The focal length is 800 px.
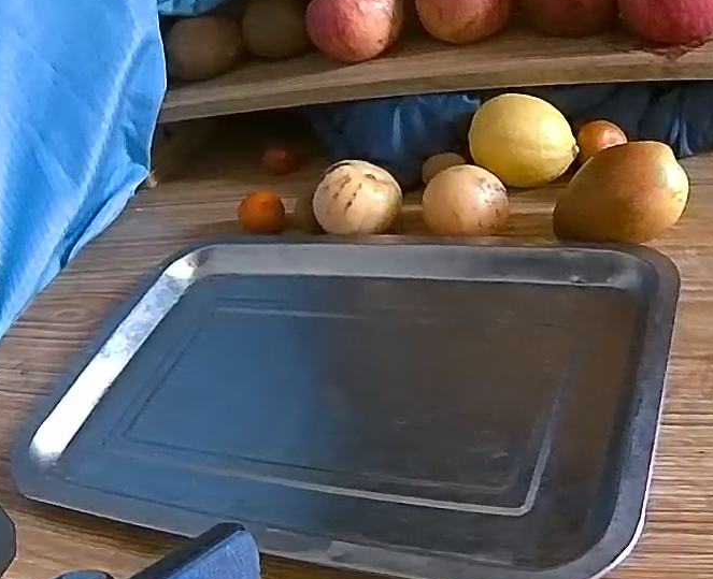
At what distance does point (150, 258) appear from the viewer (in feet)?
1.766

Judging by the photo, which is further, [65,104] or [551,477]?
[65,104]

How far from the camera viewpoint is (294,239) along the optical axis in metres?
0.467

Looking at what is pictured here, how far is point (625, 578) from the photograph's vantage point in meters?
0.251

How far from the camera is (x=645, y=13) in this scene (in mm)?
429

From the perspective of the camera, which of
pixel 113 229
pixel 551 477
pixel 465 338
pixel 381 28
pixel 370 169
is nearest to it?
pixel 551 477

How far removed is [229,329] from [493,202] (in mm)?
158

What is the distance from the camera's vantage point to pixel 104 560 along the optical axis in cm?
32.7

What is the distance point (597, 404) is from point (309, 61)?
354mm

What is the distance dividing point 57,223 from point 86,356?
13.5 centimetres

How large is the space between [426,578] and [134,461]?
6.79 inches

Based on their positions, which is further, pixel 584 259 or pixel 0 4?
pixel 0 4

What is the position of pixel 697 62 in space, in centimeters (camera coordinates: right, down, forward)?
(19.0, -13.4, 42.0)

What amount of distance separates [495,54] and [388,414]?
259 millimetres

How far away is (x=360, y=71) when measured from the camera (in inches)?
20.64

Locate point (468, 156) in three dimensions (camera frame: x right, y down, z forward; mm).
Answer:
(69, -85, 503)

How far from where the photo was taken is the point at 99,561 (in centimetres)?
32.7

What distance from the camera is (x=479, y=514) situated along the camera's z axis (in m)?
0.292

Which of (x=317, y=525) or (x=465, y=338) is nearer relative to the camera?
(x=317, y=525)

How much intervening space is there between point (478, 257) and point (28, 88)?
35.1cm

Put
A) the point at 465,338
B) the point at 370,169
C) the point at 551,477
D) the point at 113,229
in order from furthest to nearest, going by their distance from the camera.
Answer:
the point at 113,229, the point at 370,169, the point at 465,338, the point at 551,477

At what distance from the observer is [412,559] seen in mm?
268

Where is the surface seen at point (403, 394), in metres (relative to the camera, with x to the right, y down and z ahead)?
(0.021, 0.047, 0.359)
